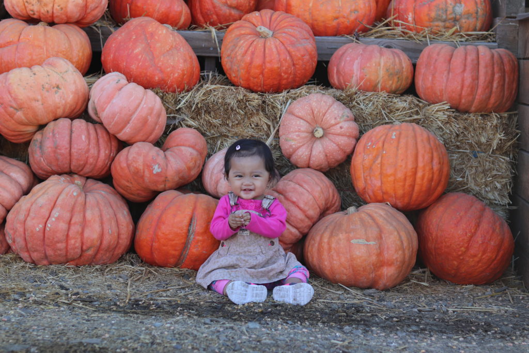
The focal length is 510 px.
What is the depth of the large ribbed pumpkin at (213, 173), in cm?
386.5
